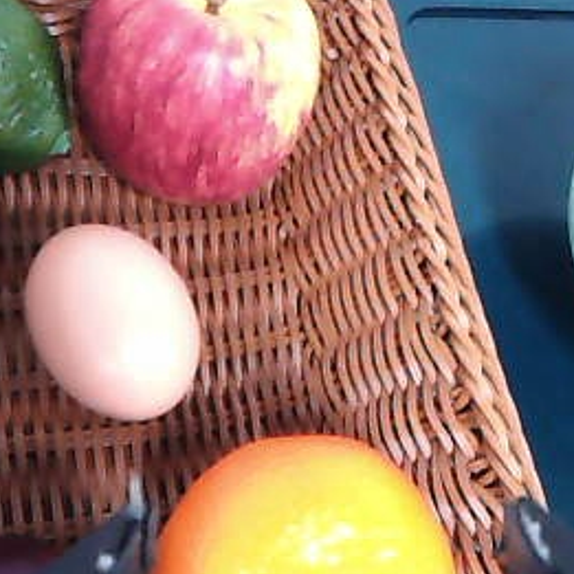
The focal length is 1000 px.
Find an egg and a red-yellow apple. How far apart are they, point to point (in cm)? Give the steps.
Egg: at (113, 319), depth ≈ 26.4 cm
Red-yellow apple: at (201, 38), depth ≈ 27.0 cm
Difference in the image plane ≈ 7.9 cm
Depth difference = 27.0 - 26.4 = 0.6 cm
Total distance = √(difference in the image plane² + depth difference²) = √(7.9² + 0.6²) = 7.9 cm
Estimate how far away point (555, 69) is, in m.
0.422
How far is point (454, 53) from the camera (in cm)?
40.6
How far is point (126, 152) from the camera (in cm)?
29.1
